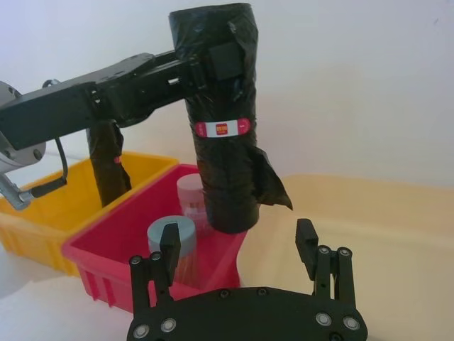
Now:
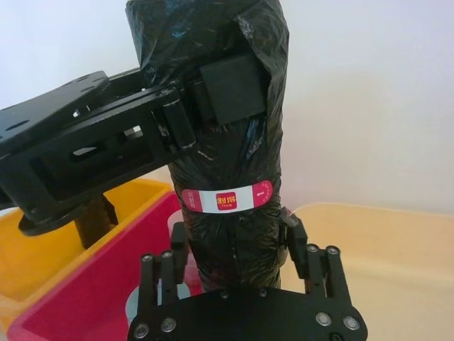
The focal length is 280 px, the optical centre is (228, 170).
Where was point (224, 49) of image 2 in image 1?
[221, 40]
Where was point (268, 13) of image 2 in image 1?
[245, 20]
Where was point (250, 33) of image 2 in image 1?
[234, 30]
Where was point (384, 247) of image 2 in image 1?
[353, 210]
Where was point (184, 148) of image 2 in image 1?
[199, 88]
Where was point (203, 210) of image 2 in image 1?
[207, 135]
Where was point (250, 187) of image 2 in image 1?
[236, 121]
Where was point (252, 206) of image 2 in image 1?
[237, 133]
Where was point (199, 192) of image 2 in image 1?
[205, 124]
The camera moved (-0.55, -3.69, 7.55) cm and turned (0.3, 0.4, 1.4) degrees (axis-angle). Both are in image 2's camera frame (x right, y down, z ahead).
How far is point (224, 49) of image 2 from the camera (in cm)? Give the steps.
Match in image 1: (221, 40)
Lens distortion: small
Corrected for the turn = (221, 40) rotated by (-0.3, -0.4, -1.4) degrees = (216, 42)
Shift in x = 216 - 224 = -8 px, too small to triangulate
Depth ≈ 8.9 cm
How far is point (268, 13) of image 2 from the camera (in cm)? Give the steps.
Match in image 1: (245, 20)
Lens distortion: small
Corrected for the turn = (245, 20) rotated by (-0.3, -0.4, -1.4) degrees = (239, 22)
Shift in x = 239 - 268 = -29 px
Pixels from centre = 239 - 228 = 11 px
Depth = (focal length · move right - pixels from centre · move ahead) / shift = (280 · (-0.55) - 11 · 7.55) / (-29) = (-154 - 83.05) / (-29) = -237.05 / (-29) = 8.2 cm
